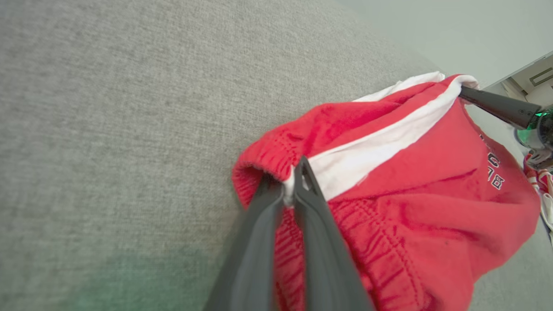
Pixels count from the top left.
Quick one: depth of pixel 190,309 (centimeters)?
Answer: 7.5 centimeters
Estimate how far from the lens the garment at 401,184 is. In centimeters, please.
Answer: 14.0 centimeters
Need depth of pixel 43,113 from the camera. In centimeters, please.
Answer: 7.4 centimeters
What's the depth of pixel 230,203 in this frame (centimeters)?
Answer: 9.2 centimeters
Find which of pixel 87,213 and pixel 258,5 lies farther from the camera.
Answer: Pixel 258,5
